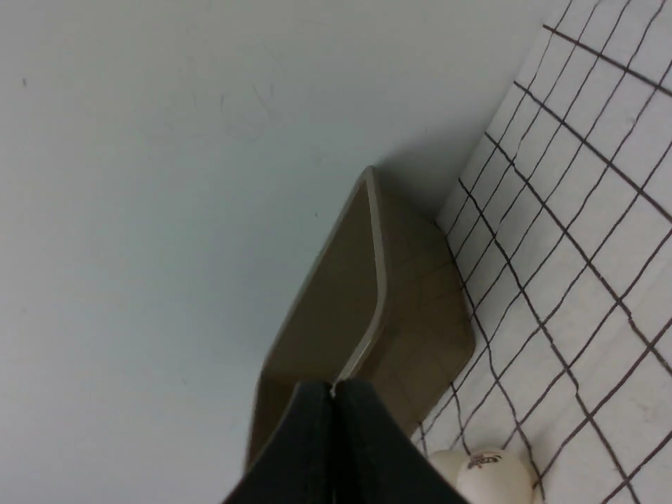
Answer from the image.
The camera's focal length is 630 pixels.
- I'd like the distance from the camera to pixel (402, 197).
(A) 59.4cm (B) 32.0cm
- A
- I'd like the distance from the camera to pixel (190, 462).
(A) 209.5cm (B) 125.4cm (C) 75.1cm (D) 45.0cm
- C
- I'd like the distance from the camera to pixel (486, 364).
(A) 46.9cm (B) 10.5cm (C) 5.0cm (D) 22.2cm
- A
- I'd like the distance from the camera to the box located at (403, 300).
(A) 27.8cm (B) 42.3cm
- B
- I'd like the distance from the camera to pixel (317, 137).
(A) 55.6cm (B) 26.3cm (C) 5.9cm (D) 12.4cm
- A
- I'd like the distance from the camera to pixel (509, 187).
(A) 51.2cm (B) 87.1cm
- A
